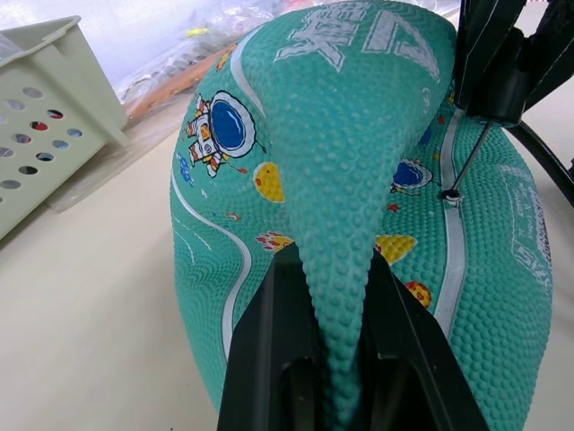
### what depth is the surface at (291, 215) at
Round it.
7 cm, roughly.

### How much distance separates the camera from the surface at (483, 245)? Round it.
Close to 10 cm.

### Is the surface at (513, 121) more in the foreground than the surface at (84, 87)?
Yes

### Please tell me whether the surface at (79, 343) or the surface at (214, 189) is farther from the camera.
My answer is the surface at (79, 343).

### the surface at (229, 181) further than 20 cm from cam
No

